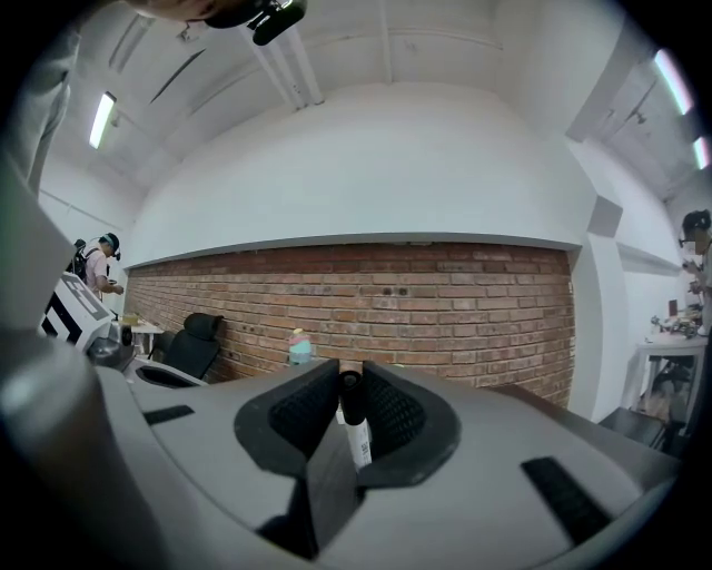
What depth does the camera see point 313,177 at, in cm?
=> Estimated at 81.8 centimeters.
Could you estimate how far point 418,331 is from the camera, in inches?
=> Roughly 27.6 inches.
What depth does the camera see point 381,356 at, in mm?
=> Estimated at 707 millimeters.
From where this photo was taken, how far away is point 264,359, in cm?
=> The depth is 80.6 centimeters.
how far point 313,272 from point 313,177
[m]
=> Roughly 0.520 meters in a straight line.
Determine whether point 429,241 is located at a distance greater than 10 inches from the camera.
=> yes
